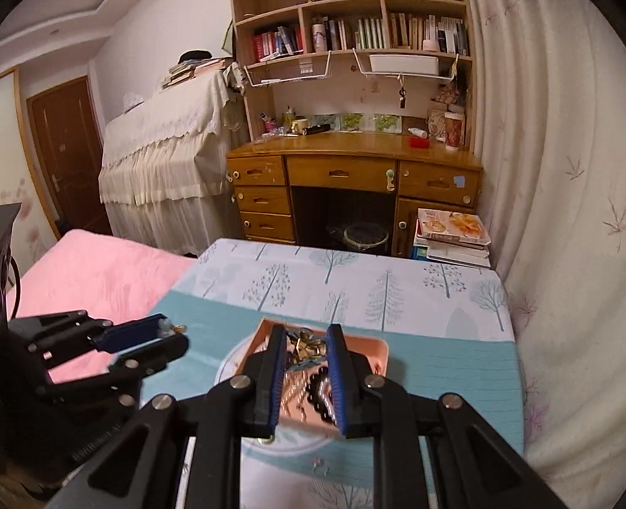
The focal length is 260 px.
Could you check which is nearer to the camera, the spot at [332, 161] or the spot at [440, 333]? spot at [440, 333]
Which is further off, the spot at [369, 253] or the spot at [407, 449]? spot at [369, 253]
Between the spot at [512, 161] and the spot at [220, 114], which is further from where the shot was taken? spot at [220, 114]
